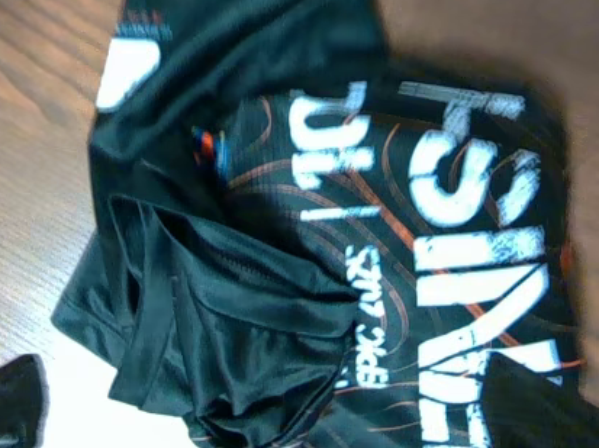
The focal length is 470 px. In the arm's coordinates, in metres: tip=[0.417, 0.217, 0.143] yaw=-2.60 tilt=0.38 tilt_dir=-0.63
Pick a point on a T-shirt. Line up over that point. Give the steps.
T-shirt: at (325, 257)
Where the gripper would land: (296, 288)
Error right in the picture ≈ 0.011 m
Error up in the picture ≈ 0.013 m
Picture right, in the arm's axes = (cos(yaw), sin(yaw)) = (cos(-2.60), sin(-2.60)) = (-0.857, -0.516)
Picture up, in the arm's axes = (-sin(yaw), cos(yaw)) = (0.516, -0.857)
Move = error right * picture right + error up * picture up = 0.011 * (-0.857, -0.516) + 0.013 * (0.516, -0.857) = (-0.003, -0.017) m
Goal = tip + move = (0.417, 0.217) + (-0.003, -0.017) = (0.414, 0.200) m
Length of the move = sqrt((-0.003)^2 + (-0.017)^2) = 0.017 m
Lined up to begin with (within 0.02 m)? 0.017 < 0.02, so yes
